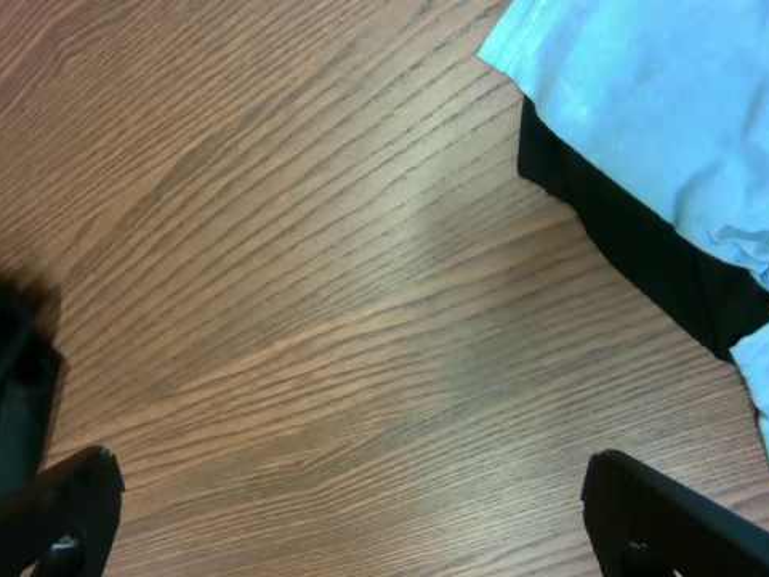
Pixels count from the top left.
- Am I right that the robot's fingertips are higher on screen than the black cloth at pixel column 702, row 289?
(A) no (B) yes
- (A) no
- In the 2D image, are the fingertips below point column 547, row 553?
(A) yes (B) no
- (B) no
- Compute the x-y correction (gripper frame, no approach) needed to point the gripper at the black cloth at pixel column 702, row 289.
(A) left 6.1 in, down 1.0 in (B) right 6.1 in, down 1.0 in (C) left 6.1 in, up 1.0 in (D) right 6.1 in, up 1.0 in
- (B) right 6.1 in, down 1.0 in
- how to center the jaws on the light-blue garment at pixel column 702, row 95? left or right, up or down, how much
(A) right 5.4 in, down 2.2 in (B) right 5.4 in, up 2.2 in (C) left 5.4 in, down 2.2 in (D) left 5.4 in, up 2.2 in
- (B) right 5.4 in, up 2.2 in
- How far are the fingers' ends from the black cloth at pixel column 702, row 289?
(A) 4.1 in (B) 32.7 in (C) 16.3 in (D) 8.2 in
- (D) 8.2 in
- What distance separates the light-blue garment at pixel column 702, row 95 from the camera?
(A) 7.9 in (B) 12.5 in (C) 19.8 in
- (A) 7.9 in
